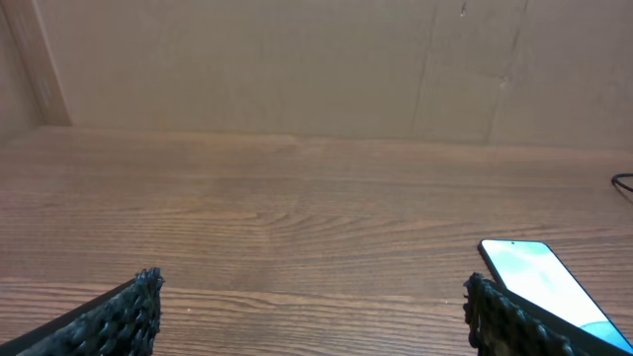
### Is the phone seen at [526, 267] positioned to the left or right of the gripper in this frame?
Right

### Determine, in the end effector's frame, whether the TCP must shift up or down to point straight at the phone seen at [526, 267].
Down

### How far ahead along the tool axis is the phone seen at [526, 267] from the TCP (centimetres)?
About 18.2 centimetres

